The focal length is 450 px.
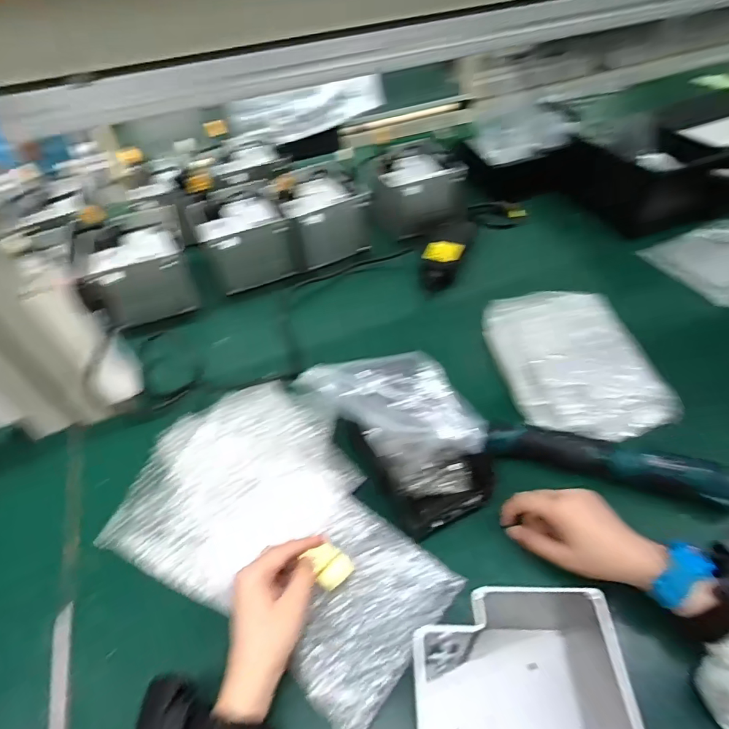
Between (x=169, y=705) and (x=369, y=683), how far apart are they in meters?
0.151

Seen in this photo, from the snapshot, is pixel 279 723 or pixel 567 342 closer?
pixel 279 723

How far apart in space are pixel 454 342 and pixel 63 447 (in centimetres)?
50.9

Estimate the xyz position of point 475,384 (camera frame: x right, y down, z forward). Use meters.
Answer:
(0.146, 0.026, 0.593)

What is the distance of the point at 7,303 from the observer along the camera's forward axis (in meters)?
0.455

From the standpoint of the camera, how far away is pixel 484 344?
23.51 inches

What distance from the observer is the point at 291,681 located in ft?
1.202

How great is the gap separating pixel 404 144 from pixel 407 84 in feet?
4.025

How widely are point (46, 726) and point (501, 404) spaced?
0.530 metres

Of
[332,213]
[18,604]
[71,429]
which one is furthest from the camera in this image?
[332,213]

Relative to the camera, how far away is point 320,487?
1.519 feet

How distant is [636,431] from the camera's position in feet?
1.689

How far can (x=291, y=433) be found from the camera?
1.731 ft

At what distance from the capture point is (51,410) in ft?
1.750

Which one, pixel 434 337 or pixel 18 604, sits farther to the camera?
pixel 434 337

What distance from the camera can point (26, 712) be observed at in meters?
0.382

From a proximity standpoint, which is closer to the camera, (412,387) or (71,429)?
(412,387)

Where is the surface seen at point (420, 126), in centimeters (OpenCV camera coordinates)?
(22.5, -95.4, 180.7)

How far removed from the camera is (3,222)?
0.749 m

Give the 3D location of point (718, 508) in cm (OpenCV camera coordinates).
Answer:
(34.8, 14.1, 44.4)

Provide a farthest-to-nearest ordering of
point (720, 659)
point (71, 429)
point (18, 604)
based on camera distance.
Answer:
point (71, 429) → point (18, 604) → point (720, 659)

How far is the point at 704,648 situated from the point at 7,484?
2.318 feet

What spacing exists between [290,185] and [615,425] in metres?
0.607
